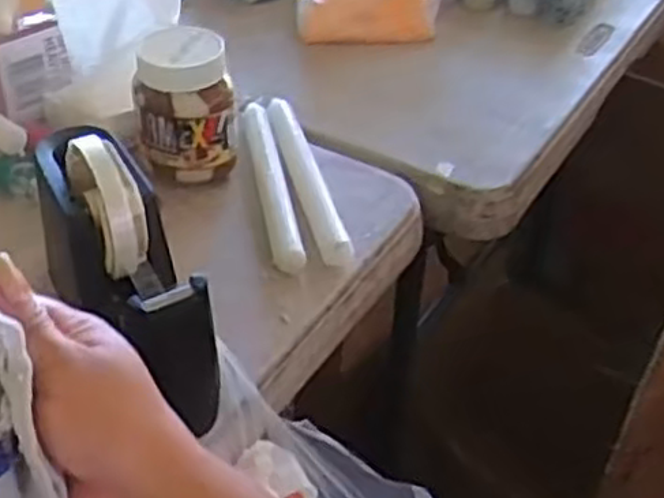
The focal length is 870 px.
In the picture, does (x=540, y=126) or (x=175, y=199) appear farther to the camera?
(x=540, y=126)

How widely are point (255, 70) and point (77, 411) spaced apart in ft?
1.837

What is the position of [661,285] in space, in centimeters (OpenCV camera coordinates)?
(49.1, 4.9, 140.9)

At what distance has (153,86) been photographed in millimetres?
628

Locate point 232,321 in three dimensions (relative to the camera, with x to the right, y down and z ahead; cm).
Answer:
(-6.6, 4.5, 56.9)

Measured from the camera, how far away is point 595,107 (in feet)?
2.712

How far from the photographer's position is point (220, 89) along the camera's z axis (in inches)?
25.03

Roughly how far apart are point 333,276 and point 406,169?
0.157 metres

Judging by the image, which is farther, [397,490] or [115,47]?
[115,47]

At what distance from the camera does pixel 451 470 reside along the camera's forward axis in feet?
3.349

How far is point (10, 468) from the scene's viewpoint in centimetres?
36.0

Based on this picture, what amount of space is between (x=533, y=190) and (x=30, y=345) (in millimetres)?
477

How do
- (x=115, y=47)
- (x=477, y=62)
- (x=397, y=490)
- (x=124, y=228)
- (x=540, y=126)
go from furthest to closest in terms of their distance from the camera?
(x=477, y=62), (x=540, y=126), (x=115, y=47), (x=397, y=490), (x=124, y=228)

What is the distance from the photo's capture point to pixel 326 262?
603mm

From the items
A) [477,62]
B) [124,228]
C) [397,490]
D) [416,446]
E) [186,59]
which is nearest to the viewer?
[124,228]

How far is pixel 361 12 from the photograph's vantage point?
0.864 metres

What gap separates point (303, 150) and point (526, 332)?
0.772 meters

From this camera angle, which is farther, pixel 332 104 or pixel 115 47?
pixel 332 104

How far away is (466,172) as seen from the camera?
71.8 centimetres

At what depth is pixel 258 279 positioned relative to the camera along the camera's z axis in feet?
1.941

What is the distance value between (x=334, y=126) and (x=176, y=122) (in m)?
0.195

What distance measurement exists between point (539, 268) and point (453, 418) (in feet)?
1.264

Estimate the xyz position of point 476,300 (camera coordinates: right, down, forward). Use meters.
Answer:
(0.196, 0.068, 1.274)
